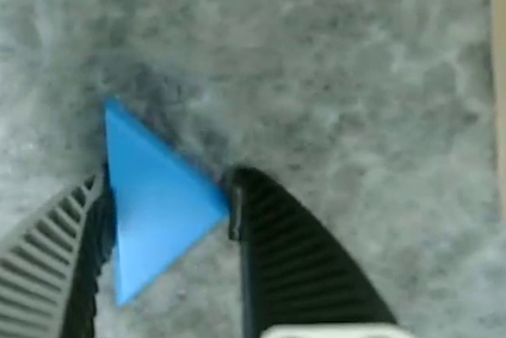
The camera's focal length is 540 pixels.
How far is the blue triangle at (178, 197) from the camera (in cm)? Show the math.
Real span ≈ 2.5 cm
Edge pixels: (114, 202), (224, 195)
Span in the image = √((224 − 114)² + (202 − 195)²) = 110 px
Depth = focal length × real span / span in the image = 540 × 2.5 / 110 = 12.3 cm
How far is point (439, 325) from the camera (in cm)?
14.8
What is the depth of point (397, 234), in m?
0.135
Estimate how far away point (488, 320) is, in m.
0.149
